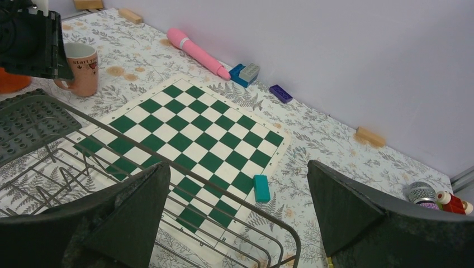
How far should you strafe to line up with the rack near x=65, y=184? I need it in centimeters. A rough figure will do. Roughly 27 centimeters to the left for the rack near x=65, y=184.
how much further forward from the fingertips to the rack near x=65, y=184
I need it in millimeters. About 97 millimeters along the axis.
